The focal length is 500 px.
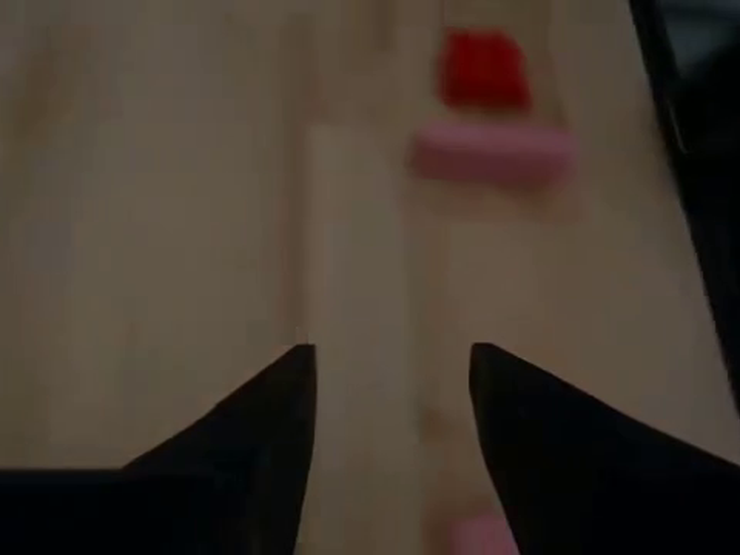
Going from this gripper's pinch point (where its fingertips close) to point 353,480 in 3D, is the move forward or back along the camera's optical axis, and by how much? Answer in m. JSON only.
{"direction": "forward", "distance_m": 0.087}

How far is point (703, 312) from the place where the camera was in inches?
10.01

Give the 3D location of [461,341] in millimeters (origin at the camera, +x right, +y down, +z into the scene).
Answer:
(41, 29, 226)

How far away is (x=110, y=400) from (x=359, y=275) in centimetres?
11.6

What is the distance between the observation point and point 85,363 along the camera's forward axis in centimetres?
19.5

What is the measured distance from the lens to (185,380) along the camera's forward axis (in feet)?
0.654

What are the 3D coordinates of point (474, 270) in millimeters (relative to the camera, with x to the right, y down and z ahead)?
(49, -3, 240)

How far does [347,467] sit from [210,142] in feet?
0.534

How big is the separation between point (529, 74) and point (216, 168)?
18.5cm

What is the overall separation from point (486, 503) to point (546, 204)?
14.8cm

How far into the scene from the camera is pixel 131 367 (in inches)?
7.77

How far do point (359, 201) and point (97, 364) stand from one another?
0.135m

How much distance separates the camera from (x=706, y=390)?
0.238 metres

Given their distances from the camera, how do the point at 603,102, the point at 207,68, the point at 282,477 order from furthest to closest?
the point at 603,102
the point at 207,68
the point at 282,477

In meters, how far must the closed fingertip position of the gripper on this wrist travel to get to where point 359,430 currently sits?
0.104

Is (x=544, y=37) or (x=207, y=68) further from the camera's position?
(x=544, y=37)

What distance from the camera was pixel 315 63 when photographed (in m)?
0.267

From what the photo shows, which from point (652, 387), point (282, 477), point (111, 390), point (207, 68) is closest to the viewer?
point (282, 477)

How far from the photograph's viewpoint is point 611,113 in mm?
291

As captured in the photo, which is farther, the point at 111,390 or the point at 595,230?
the point at 595,230

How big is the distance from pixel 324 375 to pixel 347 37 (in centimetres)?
18.7

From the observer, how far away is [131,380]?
0.196m

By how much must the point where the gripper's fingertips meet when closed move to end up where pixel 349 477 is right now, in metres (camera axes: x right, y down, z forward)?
(-0.014, 0.059, 0.088)

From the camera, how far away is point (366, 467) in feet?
0.655

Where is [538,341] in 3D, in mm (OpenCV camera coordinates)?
(77, 29, 233)

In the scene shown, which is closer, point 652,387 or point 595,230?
point 652,387

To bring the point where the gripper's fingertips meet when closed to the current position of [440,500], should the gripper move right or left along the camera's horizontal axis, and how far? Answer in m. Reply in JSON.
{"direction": "right", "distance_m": 0.023}
